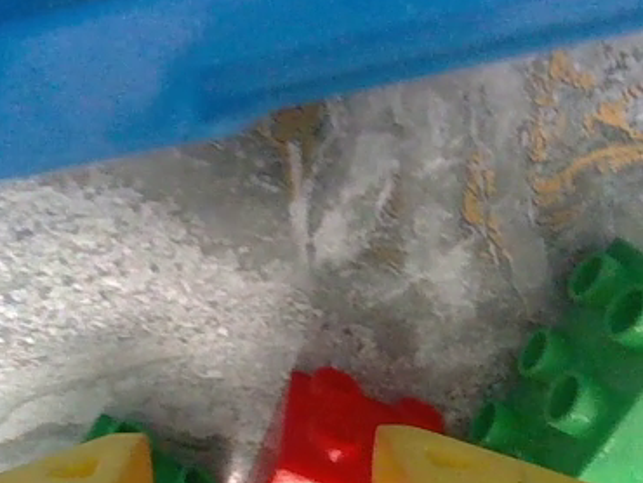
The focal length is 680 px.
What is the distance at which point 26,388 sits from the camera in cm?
13.6

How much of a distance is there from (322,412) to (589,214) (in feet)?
0.19

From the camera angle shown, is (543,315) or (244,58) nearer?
(244,58)

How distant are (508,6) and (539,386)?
3.02 inches

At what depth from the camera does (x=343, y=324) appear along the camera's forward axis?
0.13 m

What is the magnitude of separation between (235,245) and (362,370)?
34 millimetres

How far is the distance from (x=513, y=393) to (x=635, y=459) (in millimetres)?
29

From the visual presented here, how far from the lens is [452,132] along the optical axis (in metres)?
0.12

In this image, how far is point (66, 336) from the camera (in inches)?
5.22

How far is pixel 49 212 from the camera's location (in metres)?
0.13

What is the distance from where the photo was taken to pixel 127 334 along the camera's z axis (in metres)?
0.13

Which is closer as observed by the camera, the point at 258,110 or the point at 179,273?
the point at 258,110

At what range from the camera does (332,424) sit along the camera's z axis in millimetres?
110

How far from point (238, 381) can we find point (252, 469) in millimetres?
19

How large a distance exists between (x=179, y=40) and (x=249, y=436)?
0.10 m

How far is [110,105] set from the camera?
64 mm

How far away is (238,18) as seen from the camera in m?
0.06

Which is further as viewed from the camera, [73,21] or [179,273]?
[179,273]

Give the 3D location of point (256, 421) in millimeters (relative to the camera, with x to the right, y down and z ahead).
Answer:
(-13, 36, 137)

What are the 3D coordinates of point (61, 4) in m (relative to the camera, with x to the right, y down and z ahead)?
(-0.040, -0.036, 0.099)

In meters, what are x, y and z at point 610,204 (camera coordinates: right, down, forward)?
(0.050, -0.007, 0.123)
